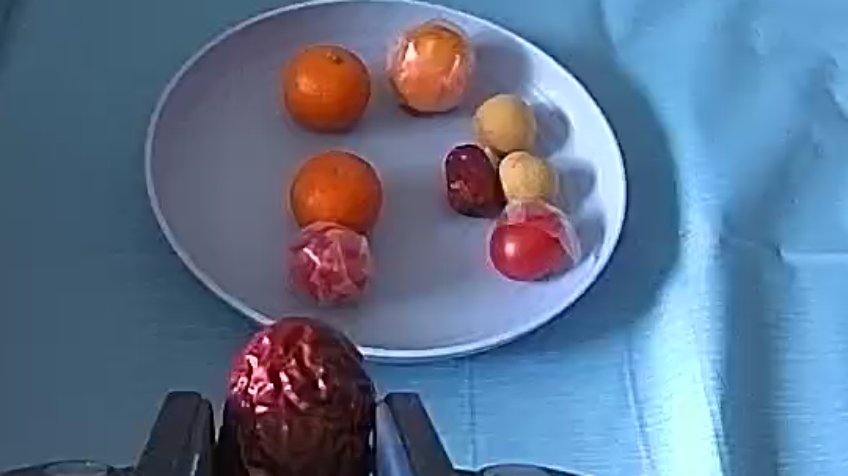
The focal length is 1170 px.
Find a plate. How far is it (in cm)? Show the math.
Pixel: (223, 154)
Opposite edges: (158, 102), (613, 246)
Size in the image = √((613 - 158)² + (246 - 102)²) = 477 px
Actual size ≈ 19.0 cm
Distance = focal length · actual size / size in the image = 1170 · 19.0 / 477 = 46.6 cm
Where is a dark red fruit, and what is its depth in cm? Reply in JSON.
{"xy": [302, 402], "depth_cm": 14.0}
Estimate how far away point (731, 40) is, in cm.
54.6
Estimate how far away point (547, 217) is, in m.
0.431
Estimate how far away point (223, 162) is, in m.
0.467
